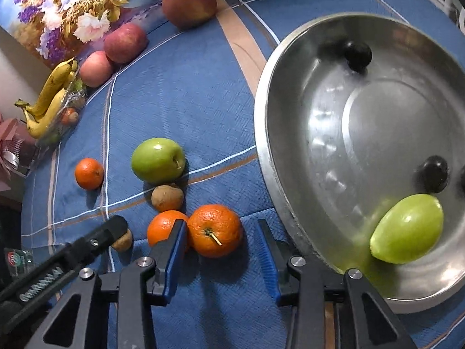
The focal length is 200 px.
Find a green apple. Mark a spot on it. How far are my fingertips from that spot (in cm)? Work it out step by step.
Where the fingertips would meet: at (220, 228), depth ≈ 12.9 cm
Green apple: at (159, 159), depth ≈ 14.4 cm
Forward = object depth - fingertip depth = 14.4 - 12.9 = 1.5 cm
Right of the fingertips ≈ -4.6 cm
Down from the fingertips ≈ -4.7 cm
Total distance = √(forward² + right² + down²) = √(1.5² + (-4.6)² + (-4.7)²) = 6.7 cm
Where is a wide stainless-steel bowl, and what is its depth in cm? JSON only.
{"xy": [344, 140], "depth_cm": 12.0}
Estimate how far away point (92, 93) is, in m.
0.308
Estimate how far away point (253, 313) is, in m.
0.114
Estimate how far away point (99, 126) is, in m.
0.255
